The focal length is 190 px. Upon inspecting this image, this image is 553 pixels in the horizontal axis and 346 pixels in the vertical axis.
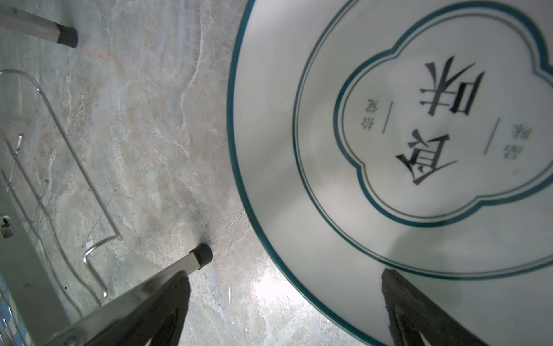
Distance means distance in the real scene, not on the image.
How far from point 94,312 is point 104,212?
0.148 metres

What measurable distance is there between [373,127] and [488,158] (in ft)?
0.152

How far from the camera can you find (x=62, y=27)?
0.574 feet

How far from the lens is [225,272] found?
152 mm

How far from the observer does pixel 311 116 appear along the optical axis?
10.6 cm

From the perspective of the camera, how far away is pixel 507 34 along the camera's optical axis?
0.243 ft

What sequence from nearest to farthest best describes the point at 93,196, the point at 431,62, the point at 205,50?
the point at 431,62 < the point at 205,50 < the point at 93,196

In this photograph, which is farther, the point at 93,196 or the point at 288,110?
the point at 93,196

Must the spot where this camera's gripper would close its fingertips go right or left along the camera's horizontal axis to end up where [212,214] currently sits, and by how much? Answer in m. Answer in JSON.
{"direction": "left", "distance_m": 0.053}

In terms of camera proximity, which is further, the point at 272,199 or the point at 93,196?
the point at 93,196

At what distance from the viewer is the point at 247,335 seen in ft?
0.498

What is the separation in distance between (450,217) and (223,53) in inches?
6.01

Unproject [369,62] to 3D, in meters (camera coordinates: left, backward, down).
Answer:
(-0.040, -0.092, -0.048)

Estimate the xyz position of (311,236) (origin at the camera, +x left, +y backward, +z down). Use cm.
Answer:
(-1.5, -10.9, 3.5)

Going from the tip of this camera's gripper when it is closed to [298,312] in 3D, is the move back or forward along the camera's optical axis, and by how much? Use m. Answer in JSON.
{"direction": "forward", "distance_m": 0.038}

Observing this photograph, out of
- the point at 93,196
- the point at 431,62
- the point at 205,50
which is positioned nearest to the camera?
the point at 431,62

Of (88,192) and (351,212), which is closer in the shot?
(351,212)

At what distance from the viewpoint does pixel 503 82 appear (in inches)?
3.00

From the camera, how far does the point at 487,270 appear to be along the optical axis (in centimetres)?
8.5

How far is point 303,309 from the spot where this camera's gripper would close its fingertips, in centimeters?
5.3

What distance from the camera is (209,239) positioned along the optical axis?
0.153 metres

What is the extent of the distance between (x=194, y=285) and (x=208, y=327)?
3.6cm

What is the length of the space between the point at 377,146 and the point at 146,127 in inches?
6.97

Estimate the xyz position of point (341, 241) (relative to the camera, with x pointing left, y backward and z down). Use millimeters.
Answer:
(-31, -107, 37)

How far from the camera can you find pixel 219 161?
140 mm

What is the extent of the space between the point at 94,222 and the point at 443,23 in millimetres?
327

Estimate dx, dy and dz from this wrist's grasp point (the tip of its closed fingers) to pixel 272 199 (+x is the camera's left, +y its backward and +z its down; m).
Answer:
(0.006, -0.015, -0.035)
